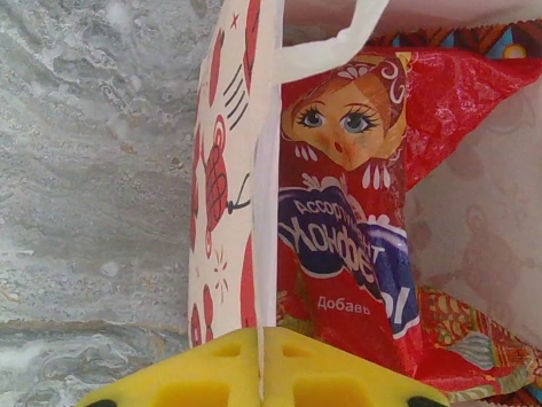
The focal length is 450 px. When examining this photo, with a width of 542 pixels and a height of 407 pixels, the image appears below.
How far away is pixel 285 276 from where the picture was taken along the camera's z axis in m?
0.18

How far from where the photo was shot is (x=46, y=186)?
0.940 ft

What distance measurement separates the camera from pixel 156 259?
1.017 ft

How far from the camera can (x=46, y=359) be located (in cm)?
29.2

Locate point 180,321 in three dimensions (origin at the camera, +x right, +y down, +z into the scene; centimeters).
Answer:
(-6.4, 8.3, 31.7)

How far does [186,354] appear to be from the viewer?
0.255 ft

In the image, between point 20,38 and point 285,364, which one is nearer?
point 285,364

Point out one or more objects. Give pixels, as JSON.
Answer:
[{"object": "paper bag", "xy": [229, 125]}]

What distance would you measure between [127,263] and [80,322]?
0.05 m

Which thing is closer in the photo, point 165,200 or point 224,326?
point 224,326

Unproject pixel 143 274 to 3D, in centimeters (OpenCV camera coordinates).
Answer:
(-8.8, 4.9, 30.8)

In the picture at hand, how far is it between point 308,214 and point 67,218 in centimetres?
18.9

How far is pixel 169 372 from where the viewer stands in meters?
0.07

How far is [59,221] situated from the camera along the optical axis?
0.29m

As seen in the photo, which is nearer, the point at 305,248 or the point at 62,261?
the point at 305,248

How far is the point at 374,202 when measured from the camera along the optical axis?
176mm

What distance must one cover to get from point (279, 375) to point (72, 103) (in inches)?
10.68

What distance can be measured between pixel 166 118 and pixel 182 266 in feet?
0.34
